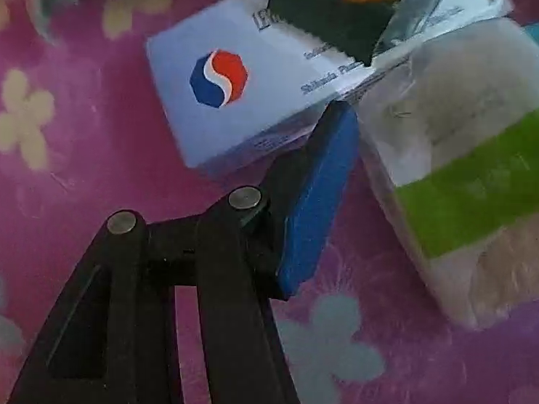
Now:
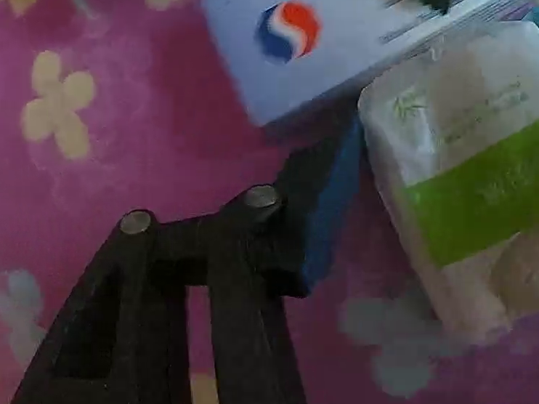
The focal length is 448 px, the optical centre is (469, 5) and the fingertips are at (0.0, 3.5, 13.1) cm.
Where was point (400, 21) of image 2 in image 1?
[324, 71]
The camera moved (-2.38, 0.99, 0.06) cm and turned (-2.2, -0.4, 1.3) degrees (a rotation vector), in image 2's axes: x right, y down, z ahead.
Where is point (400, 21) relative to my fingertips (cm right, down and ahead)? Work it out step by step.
Match in image 1: (324, 71)
Lens distortion: too large to triangulate
Estimated depth ~ 12.4 cm
Right of the camera = (x - centre x) * depth / focal length = (400 - 469) * 12.4 / 448 = -1.9 cm
Down from the camera = (y - centre y) * depth / focal length = (21 - 5) * 12.4 / 448 = 0.4 cm
From the fingertips = (right, down, depth) - fingertips = (-1.9, 0.4, 12.4) - (0.0, 3.5, 13.1) = (-1.9, -3.1, -0.7) cm
Is that point where the fingertips would close? no
